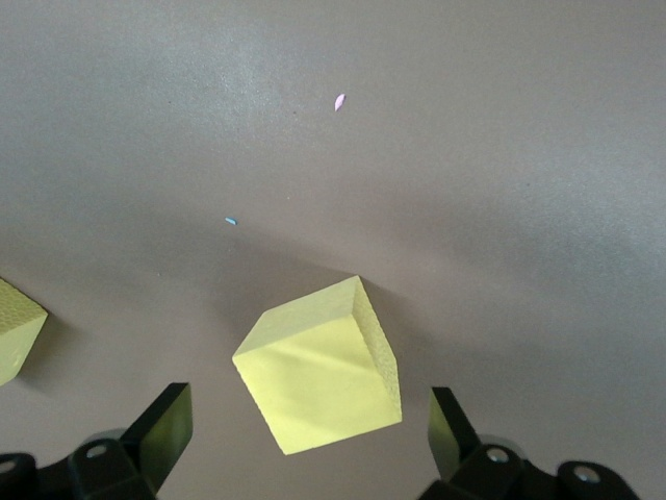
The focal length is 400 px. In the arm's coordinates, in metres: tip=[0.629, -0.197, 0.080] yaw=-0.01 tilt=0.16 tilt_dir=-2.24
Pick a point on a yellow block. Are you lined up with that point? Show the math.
Yellow block: pixel (315, 361)
Spot straight below the gripper: (319, 374)
Offset right in the image ≈ -0.002 m
Offset up in the image ≈ 0.006 m
Image right, in the arm's axes = (cos(yaw), sin(yaw)) = (cos(-0.01), sin(-0.01)) = (1.000, -0.010)
Image up, in the arm's axes = (-sin(yaw), cos(yaw)) = (0.010, 1.000)
Move = offset right · image right + offset up · image up = -0.002 · (1.000, -0.010) + 0.006 · (0.010, 1.000) = (-0.002, 0.006) m
New position = tip + move = (0.629, -0.197) + (-0.002, 0.006) = (0.627, -0.191) m
Distance to move = √((-0.002)² + 0.006²) = 0.006 m
Lined up (within 0.02 m)? 0.006 < 0.02, so yes
